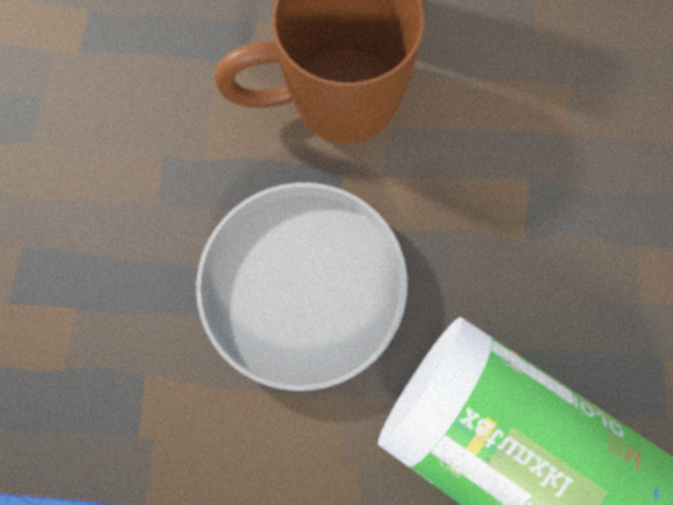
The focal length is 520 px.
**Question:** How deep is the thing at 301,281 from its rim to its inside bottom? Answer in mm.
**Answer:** 13 millimetres

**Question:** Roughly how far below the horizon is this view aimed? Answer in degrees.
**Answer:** 76 degrees

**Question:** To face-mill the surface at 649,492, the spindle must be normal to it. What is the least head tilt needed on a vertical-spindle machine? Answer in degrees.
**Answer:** 20 degrees

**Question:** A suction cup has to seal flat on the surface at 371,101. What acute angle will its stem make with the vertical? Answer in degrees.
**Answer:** 89 degrees

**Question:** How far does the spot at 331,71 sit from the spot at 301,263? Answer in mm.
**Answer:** 118 millimetres

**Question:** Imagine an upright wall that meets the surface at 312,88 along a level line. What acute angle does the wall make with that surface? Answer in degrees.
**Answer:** 1 degree

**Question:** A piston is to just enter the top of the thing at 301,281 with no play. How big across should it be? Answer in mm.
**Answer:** 103 millimetres

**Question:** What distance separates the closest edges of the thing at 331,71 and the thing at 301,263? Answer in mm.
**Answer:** 30 millimetres

